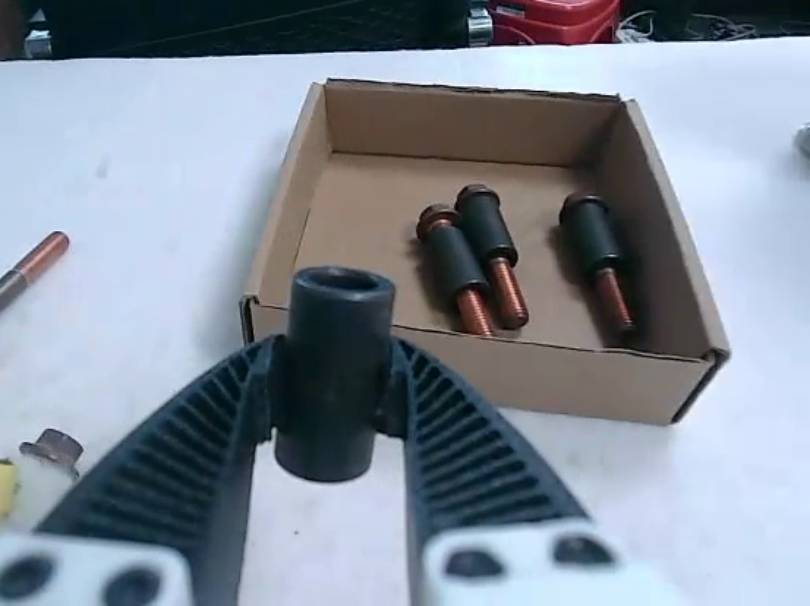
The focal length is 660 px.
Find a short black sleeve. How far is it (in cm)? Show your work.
Position in the image: (334, 394)
Opposite edges: (338, 267), (338, 482)
Apparent size = 482 - 267 = 215 px
Physical size: about 4.1 cm
Distance = focal length * physical size / apparent size = 660 * 4.1 / 215 = 12.6 cm
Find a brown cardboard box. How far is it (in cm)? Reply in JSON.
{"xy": [492, 375], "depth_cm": 22.4}
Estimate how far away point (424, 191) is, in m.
0.327
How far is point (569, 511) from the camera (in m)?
0.086
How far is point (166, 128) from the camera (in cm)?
37.7
